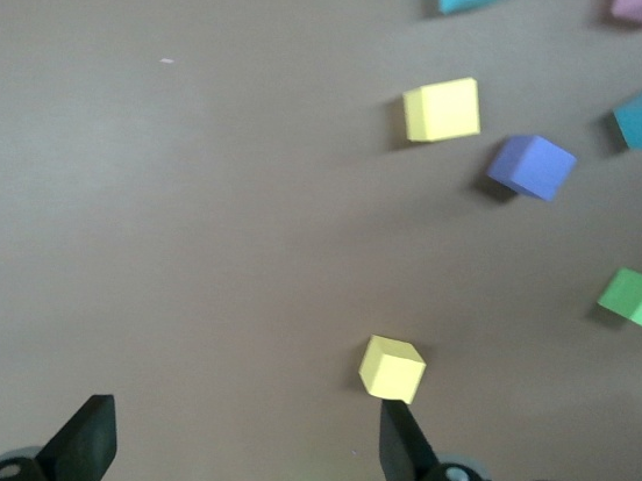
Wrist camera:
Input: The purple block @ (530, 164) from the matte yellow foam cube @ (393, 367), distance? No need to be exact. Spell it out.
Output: thirty centimetres
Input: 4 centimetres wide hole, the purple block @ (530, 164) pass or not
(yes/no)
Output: no
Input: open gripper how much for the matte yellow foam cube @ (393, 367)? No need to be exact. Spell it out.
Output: eight centimetres
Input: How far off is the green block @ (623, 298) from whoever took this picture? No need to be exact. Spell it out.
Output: sixty-one centimetres
